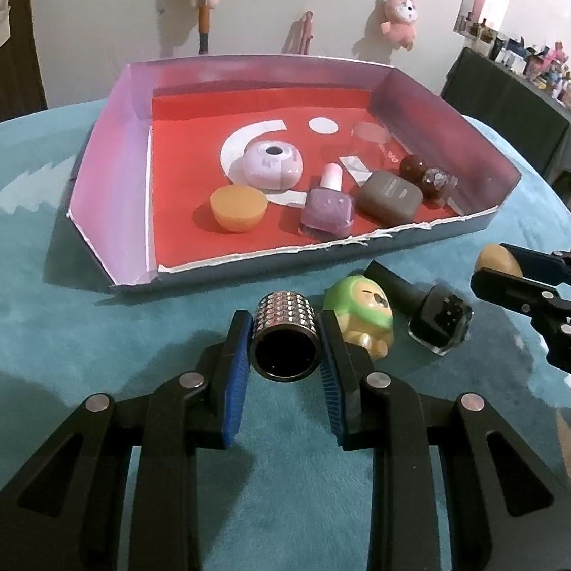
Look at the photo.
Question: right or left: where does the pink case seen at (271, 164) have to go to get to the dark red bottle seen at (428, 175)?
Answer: right

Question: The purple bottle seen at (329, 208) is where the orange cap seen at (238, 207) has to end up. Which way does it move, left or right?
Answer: right

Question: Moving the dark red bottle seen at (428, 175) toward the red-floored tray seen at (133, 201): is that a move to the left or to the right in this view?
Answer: left

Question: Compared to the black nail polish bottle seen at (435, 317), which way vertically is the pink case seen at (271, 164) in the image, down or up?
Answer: up

